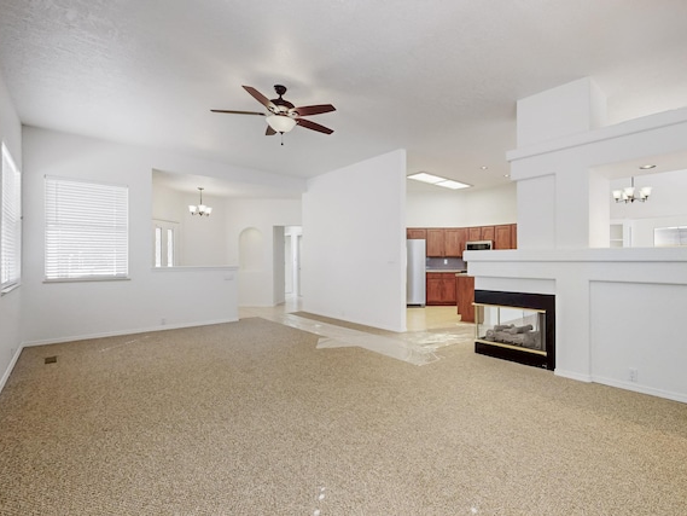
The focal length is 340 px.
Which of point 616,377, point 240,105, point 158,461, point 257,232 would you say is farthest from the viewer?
point 257,232

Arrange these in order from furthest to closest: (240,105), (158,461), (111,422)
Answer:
(240,105) → (111,422) → (158,461)

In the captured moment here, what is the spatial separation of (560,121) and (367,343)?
3.64m

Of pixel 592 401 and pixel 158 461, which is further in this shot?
pixel 592 401

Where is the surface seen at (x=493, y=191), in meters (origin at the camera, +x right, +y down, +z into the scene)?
(3.99, -1.76, 8.99)

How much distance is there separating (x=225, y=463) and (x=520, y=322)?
11.6ft

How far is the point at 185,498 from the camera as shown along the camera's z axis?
5.77 feet

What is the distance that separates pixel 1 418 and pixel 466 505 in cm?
341

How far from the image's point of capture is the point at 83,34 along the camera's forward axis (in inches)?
115

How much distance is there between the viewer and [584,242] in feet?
11.4

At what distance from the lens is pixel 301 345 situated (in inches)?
194

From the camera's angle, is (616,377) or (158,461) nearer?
(158,461)

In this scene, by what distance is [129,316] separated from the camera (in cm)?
566

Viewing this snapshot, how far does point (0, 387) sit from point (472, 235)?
9.17m

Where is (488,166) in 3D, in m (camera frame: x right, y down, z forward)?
(2.91, -1.84, 6.79)

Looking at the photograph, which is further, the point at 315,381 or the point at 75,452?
the point at 315,381

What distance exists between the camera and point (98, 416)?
107 inches

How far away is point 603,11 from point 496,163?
4174 millimetres

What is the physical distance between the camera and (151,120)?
4.68 m

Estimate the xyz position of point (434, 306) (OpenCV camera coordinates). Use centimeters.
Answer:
(249, 132, 928)

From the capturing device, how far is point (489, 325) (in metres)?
4.42

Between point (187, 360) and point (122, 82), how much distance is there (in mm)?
3199

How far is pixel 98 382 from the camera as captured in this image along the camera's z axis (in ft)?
11.4
